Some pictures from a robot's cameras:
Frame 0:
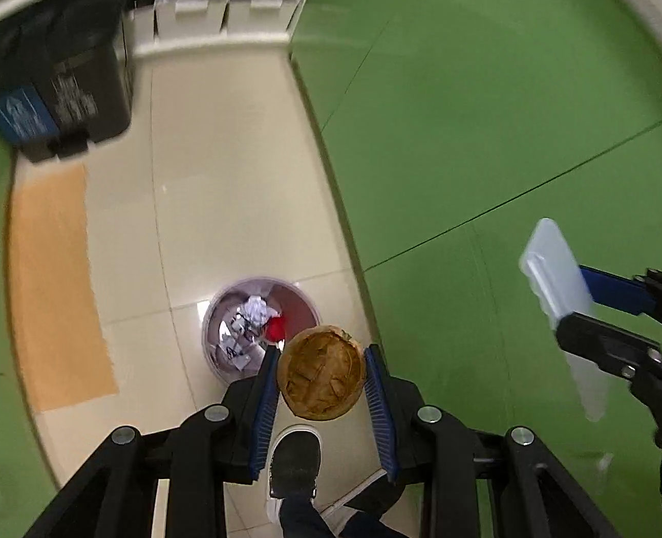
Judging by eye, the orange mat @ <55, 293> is 0.543 m from the camera.
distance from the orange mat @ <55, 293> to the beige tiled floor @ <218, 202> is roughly 0.485 m
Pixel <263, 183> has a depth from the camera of 0.783 m.
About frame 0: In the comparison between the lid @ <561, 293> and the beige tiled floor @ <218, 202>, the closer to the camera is the lid.
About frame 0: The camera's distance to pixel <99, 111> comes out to 0.544 m.
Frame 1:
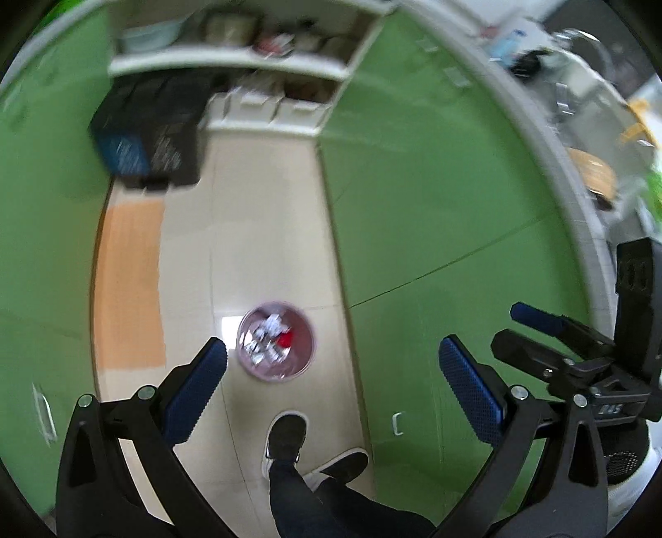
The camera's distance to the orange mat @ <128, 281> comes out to 0.670 m.
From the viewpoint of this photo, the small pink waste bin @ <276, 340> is 0.769 m away.
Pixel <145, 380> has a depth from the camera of 0.600 m.
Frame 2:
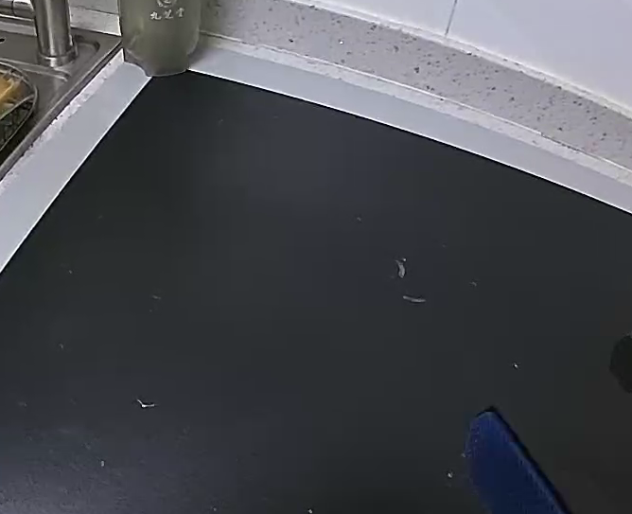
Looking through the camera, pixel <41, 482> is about 0.274 m away.
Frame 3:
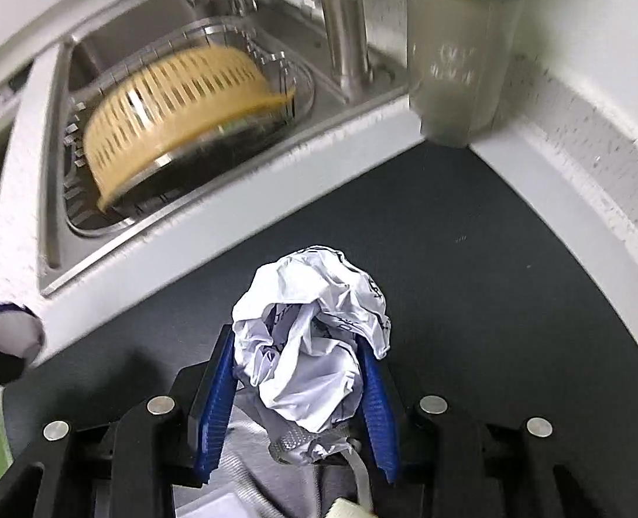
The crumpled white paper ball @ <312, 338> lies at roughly 0.087 m from the camera.
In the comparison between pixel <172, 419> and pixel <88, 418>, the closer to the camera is pixel <172, 419>.
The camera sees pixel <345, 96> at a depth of 0.307 m.
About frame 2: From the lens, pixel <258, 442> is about 0.318 m away.
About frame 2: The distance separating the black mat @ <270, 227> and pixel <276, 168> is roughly 0.064 m.
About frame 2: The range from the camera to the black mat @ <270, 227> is 0.421 m.
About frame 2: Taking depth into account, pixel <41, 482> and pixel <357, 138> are 0.371 m apart.
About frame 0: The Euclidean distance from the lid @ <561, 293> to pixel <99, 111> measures 0.890 m.
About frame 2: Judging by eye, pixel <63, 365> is 0.321 m from the camera.
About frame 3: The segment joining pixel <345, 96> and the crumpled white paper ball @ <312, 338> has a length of 0.278 m.
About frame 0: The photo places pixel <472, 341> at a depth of 0.451 m.
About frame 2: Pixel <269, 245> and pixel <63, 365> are 0.164 m apart.
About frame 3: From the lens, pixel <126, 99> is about 0.224 m away.
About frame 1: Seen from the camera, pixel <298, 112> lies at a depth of 0.949 m.
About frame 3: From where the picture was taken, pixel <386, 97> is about 0.294 m away.
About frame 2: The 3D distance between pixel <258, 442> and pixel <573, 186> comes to 0.391 m.
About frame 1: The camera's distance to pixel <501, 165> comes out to 0.318 m.
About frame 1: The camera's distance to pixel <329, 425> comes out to 0.769 m.
